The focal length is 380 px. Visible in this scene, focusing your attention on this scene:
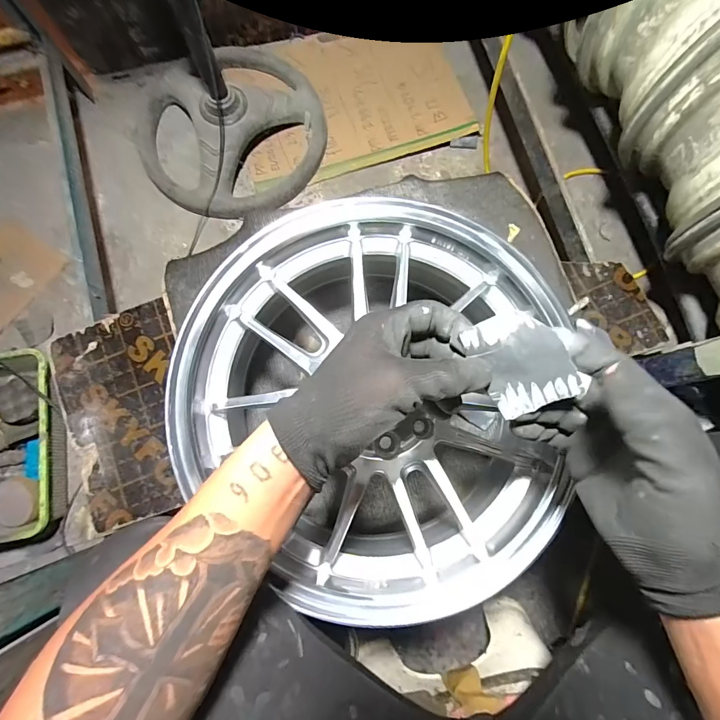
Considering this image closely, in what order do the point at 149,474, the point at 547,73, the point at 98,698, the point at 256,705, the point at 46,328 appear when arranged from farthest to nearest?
the point at 547,73
the point at 46,328
the point at 149,474
the point at 256,705
the point at 98,698

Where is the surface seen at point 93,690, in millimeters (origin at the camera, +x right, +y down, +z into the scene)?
(-133, 164, 191)

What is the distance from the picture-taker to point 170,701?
0.205m

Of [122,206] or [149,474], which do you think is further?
[122,206]

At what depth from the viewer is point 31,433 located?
71.9 centimetres

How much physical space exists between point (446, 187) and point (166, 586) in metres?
0.666

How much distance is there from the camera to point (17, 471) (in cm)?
70.1

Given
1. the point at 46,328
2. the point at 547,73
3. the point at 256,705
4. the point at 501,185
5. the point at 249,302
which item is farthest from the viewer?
the point at 547,73

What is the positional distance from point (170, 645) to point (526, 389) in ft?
0.822

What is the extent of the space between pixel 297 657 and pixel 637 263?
931 mm

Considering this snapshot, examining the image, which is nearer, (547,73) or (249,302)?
(249,302)

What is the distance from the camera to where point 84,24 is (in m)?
0.783

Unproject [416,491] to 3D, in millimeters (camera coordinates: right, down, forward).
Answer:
(82, 192, 561)

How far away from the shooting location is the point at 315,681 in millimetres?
315

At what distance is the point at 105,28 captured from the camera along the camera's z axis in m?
0.800

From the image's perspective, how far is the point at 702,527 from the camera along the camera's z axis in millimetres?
188

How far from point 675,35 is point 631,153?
16.6 centimetres

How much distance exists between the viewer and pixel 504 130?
2.853ft

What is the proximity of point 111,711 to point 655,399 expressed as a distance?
0.316 metres

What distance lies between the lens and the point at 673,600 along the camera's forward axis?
0.706 feet

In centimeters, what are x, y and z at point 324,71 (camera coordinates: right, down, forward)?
(-8.5, -68.4, 91.2)

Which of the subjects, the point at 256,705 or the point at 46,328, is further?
the point at 46,328

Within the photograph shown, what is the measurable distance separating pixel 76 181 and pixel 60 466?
523mm
